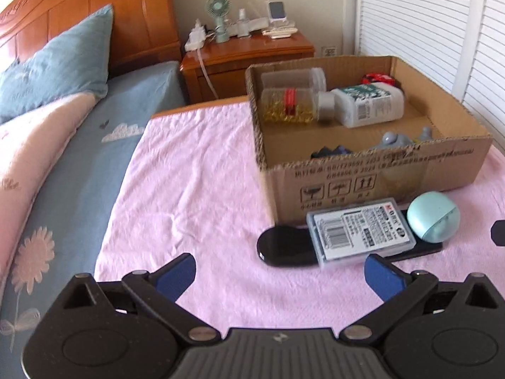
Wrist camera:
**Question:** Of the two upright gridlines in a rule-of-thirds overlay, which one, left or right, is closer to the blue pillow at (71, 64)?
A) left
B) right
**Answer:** A

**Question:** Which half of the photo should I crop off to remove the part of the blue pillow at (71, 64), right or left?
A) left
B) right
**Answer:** A

